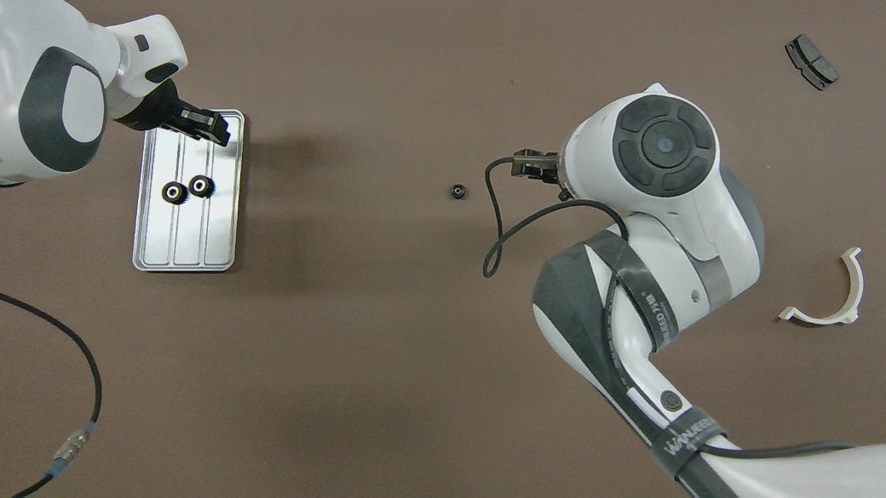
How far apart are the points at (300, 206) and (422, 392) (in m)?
0.329
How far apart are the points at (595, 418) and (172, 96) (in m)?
0.699
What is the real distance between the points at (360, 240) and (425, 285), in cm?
11.7
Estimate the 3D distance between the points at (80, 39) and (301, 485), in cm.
62.9
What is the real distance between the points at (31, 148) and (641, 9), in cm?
79.2
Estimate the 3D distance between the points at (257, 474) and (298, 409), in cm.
10.1
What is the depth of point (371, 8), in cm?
92.2
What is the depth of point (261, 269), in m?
0.856
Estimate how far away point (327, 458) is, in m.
0.824
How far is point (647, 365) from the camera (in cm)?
40.1
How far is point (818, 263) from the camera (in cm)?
86.3
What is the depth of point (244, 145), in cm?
87.6
